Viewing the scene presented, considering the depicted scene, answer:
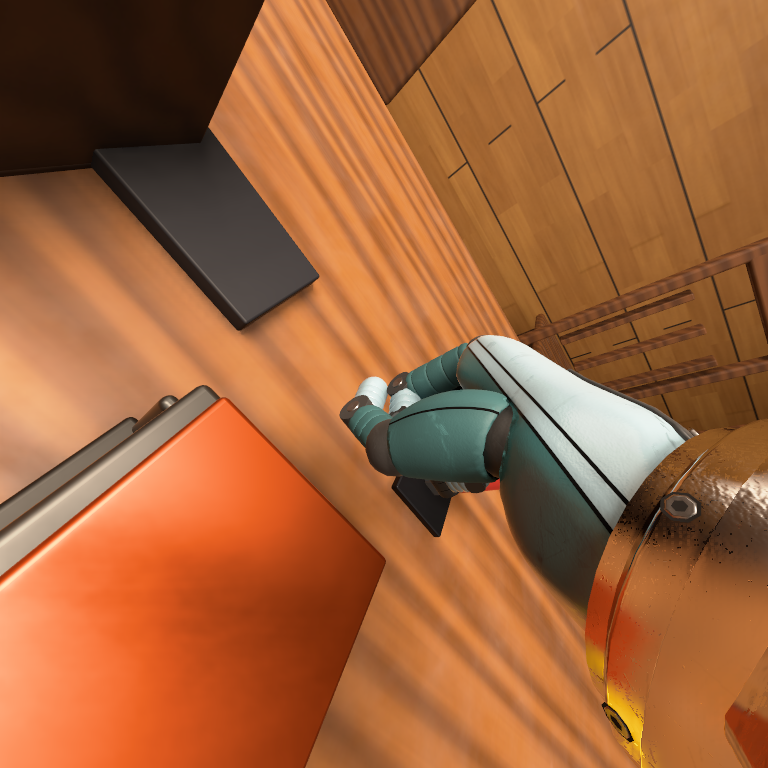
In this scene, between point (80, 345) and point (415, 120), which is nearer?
point (80, 345)

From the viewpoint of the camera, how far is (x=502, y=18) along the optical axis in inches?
57.56

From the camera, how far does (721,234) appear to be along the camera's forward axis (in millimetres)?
1594

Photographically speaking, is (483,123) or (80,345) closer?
(80,345)

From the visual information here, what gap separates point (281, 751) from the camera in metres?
0.080

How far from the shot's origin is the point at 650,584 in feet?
0.128

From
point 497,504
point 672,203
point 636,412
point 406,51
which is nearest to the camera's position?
point 636,412

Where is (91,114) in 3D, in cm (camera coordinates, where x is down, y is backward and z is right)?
(-13.0, -15.4, -14.1)

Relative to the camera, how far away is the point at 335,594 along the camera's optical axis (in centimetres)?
10.3

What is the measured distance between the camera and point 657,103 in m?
1.430

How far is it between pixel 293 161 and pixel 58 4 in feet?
0.708

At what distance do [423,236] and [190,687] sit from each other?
50.7cm

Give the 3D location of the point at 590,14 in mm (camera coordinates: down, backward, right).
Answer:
(-1572, -1359, 879)

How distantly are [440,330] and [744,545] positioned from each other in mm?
405

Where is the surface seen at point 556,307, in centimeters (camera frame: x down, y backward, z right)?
(-50.2, -209.8, 113.3)

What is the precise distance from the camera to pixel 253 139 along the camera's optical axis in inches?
11.00

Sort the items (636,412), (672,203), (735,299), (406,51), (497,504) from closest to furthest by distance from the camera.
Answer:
(636,412) → (497,504) → (406,51) → (672,203) → (735,299)

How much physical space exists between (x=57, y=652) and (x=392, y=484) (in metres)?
0.227

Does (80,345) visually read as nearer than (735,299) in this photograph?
Yes

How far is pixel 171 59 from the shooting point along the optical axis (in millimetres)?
156

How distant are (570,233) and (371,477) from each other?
212.8 centimetres

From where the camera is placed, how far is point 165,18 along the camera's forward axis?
13.9 cm

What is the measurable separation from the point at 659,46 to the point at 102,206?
2189 mm
